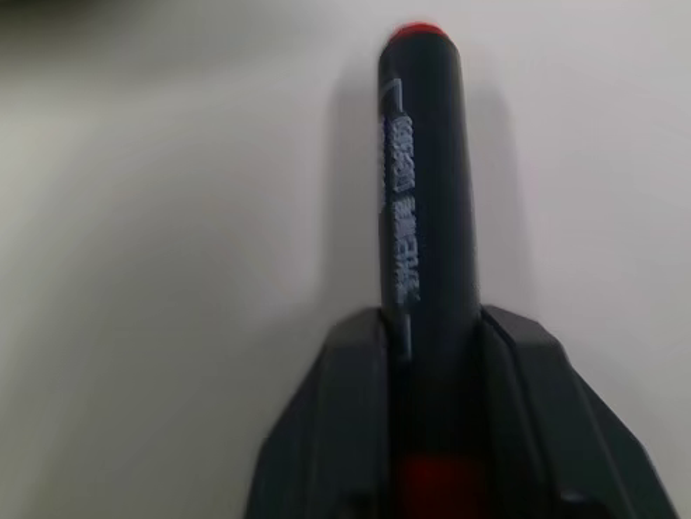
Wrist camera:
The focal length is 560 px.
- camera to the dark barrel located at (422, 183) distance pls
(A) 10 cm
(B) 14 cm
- A
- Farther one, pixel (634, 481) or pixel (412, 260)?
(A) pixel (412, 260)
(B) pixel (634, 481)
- A
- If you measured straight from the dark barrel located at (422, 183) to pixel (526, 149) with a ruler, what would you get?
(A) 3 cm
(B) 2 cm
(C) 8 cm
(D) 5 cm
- D
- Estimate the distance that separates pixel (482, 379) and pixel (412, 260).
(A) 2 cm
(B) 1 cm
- A
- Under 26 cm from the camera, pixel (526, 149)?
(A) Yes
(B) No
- A
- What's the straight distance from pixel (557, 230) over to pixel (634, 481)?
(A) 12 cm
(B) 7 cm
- B
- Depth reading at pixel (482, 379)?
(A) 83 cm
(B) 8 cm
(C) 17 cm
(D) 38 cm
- B
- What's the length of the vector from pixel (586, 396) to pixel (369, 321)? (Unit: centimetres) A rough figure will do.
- 3 cm
